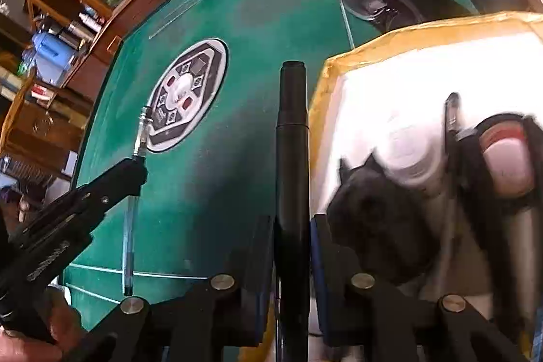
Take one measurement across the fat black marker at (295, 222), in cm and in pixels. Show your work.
True size ≈ 1.4 cm
Opposite edges: (274, 223), (309, 222)
Apparent size = √((309 - 274)² + (223 - 222)²) = 35 px
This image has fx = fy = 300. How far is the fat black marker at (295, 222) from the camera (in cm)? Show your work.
Depth = focal length × true size / apparent size = 300 × 1.4 / 35 = 12.0 cm
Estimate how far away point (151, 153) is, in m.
0.398
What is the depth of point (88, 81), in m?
1.521
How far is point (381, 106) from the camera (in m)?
0.219
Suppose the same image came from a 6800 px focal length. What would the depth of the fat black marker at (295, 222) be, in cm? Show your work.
Depth = focal length × true size / apparent size = 6800 × 1.4 / 35 = 272.0 cm
